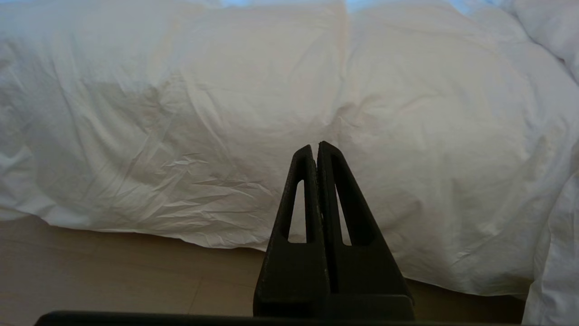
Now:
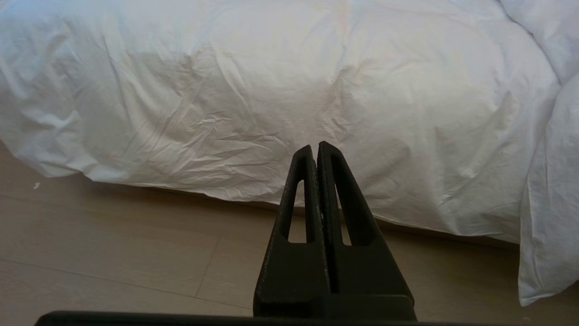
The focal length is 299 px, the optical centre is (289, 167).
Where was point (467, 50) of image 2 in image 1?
[489, 83]
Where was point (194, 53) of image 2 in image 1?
[161, 84]
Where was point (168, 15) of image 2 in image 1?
[132, 36]
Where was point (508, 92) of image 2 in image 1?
[542, 137]
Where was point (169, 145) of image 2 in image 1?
[136, 188]
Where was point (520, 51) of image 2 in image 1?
[553, 84]
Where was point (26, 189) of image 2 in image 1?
out of view
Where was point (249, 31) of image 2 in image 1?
[228, 57]
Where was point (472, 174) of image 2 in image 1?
[495, 230]
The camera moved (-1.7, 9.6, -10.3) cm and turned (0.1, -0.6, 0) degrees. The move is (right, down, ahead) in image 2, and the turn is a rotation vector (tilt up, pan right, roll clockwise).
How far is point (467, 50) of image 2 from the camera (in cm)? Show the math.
In image 1: (489, 83)
Lens distortion: small
Without the rotation = (489, 83) rotated by (-0.1, 0.6, 0) degrees = (493, 83)
Shift in y = 83 - 50 = 33 px
Pixels from centre = 83 - 167 = -84 px
Depth = (focal length * move down - pixels from centre * move ahead) / shift = (299 * 9.6 - (-84) * (-10.3)) / 33 = (2870.4 - 865.2) / 33 = 2005.2 / 33 = 60.8 cm
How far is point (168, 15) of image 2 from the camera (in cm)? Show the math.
In image 1: (132, 36)
Lens distortion: small
Without the rotation = (132, 36) rotated by (-0.1, 0.6, 0) degrees = (136, 37)
Shift in x = 136 - 168 = -32 px
Pixels from centre = 136 - 289 = -153 px
Depth = (focal length * move right - pixels from centre * move ahead) / shift = (299 * (-1.7) - (-153) * (-10.3)) / (-32) = (-508.3 - 1575.9) / (-32) = -2084.2 / (-32) = 65.1 cm
